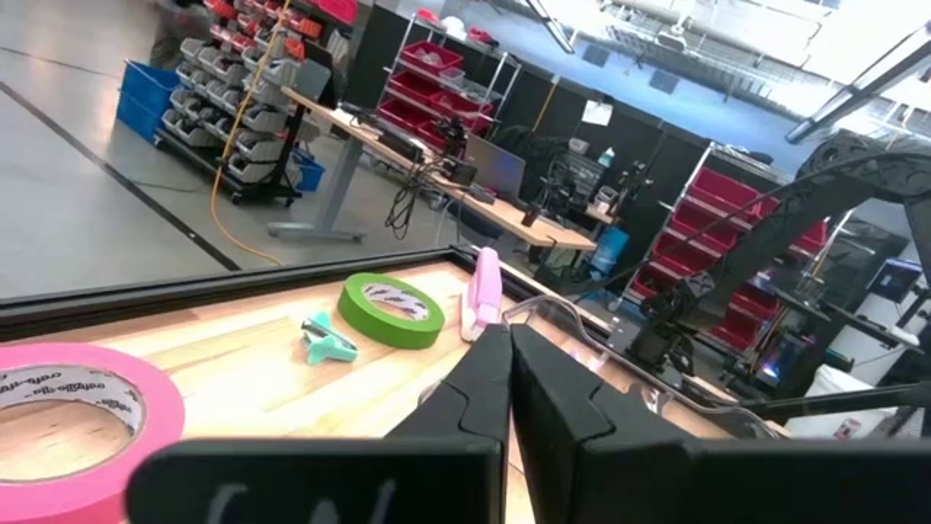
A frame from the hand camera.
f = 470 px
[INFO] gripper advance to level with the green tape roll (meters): 0.342
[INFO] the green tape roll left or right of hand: left
